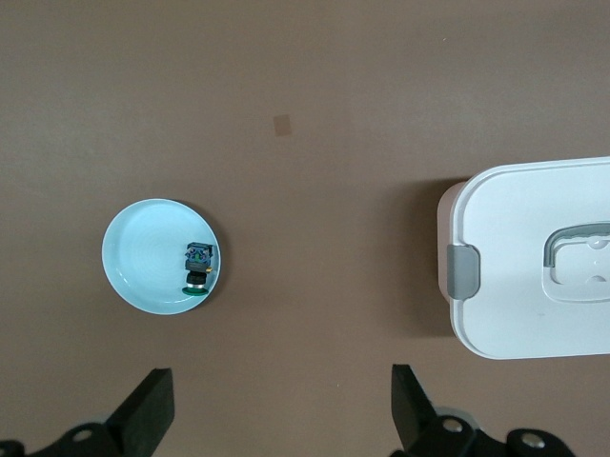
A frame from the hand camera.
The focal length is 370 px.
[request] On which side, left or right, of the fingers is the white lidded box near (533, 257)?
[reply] right
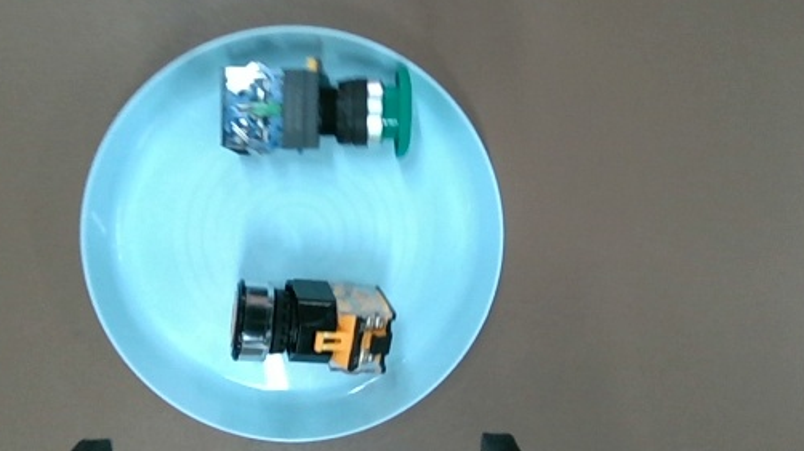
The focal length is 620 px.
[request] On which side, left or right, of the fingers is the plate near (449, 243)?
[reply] right
